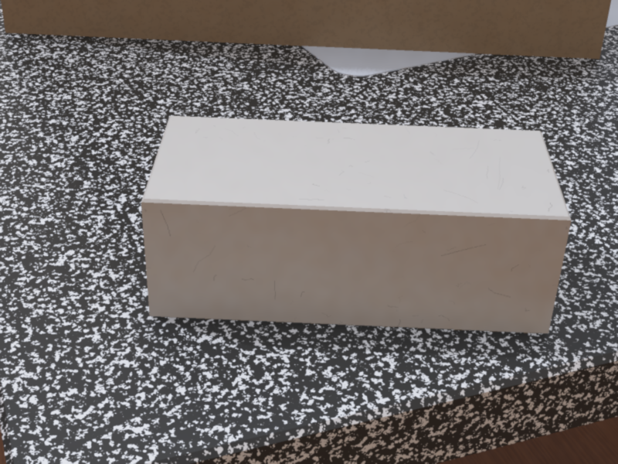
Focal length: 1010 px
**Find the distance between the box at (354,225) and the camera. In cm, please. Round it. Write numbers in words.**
thirty centimetres

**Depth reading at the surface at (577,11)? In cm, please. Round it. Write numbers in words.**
forty-nine centimetres

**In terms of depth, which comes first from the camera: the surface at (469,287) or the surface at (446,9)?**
the surface at (469,287)

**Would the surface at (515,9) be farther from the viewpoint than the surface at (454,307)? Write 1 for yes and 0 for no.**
1

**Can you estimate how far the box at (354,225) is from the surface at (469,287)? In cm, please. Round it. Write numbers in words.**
four centimetres

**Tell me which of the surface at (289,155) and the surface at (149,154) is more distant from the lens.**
the surface at (149,154)

